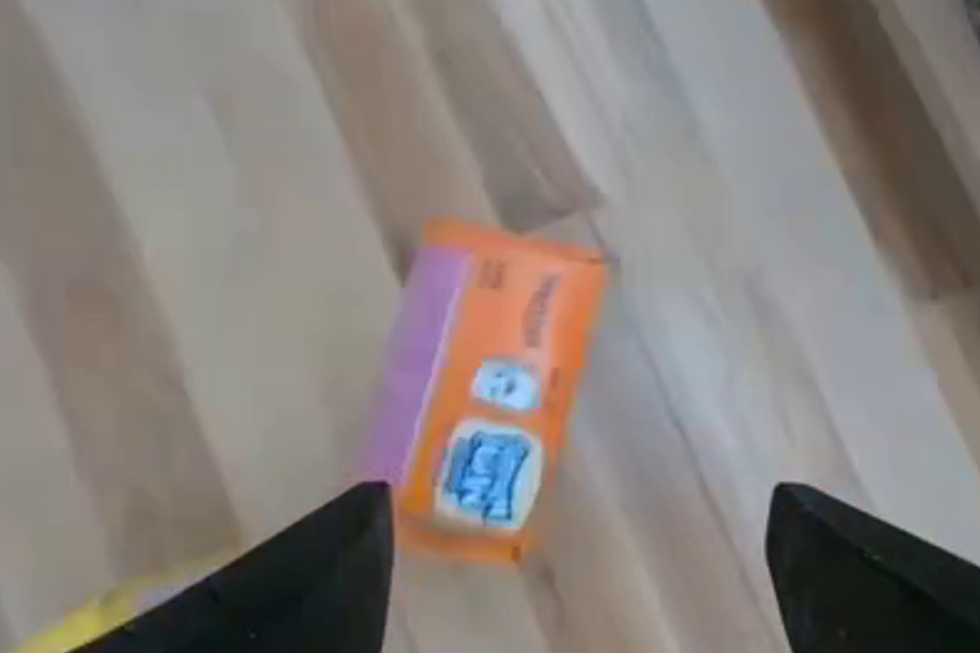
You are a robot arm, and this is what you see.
Input: What is the distance between the camera and the orange cereal box located at 487,351?
a: 363 millimetres b: 172 millimetres c: 250 millimetres
Output: b: 172 millimetres
Input: What translation, sideways and vertical only, points the jaws at the orange cereal box located at 487,351? Answer in mm.
Output: left by 14 millimetres, up by 1 millimetre
